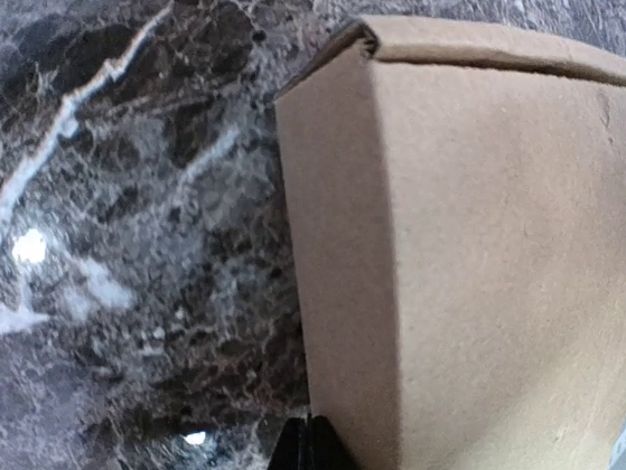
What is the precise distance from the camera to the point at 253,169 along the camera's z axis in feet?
0.295

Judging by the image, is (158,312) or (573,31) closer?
(158,312)

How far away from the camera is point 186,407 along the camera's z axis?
3.67 inches

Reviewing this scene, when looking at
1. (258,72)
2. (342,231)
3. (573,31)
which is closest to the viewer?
(342,231)

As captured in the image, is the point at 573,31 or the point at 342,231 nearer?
the point at 342,231

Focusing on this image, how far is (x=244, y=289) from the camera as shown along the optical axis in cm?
9.4

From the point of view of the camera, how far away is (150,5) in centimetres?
7.5

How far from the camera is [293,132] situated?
7.7cm

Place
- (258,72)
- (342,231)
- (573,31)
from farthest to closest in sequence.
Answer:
1. (573,31)
2. (258,72)
3. (342,231)

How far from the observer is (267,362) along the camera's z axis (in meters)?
0.099

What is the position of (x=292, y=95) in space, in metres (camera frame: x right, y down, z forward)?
(-0.004, -0.028, 0.075)

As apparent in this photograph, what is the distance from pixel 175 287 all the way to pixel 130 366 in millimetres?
25

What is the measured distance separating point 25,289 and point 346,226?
79 millimetres

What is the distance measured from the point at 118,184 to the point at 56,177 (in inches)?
0.62

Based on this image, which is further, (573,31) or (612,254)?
(573,31)

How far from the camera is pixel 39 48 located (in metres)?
0.068

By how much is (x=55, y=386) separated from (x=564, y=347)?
0.405 feet

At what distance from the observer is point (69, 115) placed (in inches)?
2.91

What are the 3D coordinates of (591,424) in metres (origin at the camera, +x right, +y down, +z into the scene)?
(0.077, 0.052, 0.078)

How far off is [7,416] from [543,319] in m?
0.136

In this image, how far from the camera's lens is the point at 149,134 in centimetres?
8.1

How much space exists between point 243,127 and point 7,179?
60mm

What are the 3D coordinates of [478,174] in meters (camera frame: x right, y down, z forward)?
(0.025, -0.009, 0.054)
